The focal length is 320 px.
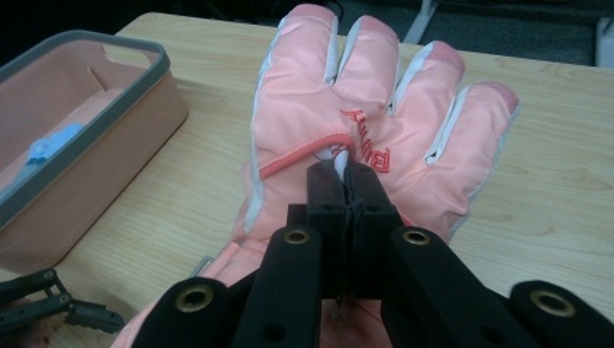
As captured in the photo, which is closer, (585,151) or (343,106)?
(343,106)

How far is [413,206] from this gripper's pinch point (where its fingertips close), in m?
0.034

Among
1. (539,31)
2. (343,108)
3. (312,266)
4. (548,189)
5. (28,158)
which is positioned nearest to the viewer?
(312,266)

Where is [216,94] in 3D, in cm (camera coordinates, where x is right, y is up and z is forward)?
(-12.3, 10.8, 43.2)

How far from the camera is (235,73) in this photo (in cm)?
45.8

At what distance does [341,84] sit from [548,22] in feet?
5.904

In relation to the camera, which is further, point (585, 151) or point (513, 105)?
point (585, 151)

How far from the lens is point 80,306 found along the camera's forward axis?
236mm

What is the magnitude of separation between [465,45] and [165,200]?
148.0 cm

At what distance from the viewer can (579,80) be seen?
37.2 cm

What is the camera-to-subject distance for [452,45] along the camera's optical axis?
4.585 feet

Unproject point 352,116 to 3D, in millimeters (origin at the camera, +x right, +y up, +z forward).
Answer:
(18, 23, 126)

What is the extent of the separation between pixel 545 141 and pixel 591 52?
138.7cm

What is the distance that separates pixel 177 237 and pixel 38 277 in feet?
0.345

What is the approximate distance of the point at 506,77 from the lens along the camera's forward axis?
38.8 cm

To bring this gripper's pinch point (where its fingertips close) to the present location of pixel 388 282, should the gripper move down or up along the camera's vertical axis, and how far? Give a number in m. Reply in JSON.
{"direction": "down", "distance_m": 0.020}

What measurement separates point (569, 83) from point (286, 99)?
0.409 m

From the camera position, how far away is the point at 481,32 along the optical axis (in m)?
1.429

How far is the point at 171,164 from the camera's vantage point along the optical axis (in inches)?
14.31

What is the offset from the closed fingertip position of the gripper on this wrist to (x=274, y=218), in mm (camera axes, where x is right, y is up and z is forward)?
(-22, -12, 17)

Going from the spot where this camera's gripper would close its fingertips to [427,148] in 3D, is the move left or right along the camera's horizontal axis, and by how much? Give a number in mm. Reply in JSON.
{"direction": "right", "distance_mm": 44}

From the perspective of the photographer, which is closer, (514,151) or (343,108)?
(343,108)

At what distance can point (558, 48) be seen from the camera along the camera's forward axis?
4.292ft

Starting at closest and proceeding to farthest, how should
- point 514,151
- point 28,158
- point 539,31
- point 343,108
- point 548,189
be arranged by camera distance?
point 343,108 < point 548,189 < point 514,151 < point 28,158 < point 539,31

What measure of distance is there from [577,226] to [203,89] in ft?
1.465

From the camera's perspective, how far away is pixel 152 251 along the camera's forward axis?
0.299 metres

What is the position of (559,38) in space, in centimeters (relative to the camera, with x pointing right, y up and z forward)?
(108.9, 58.1, 134.5)
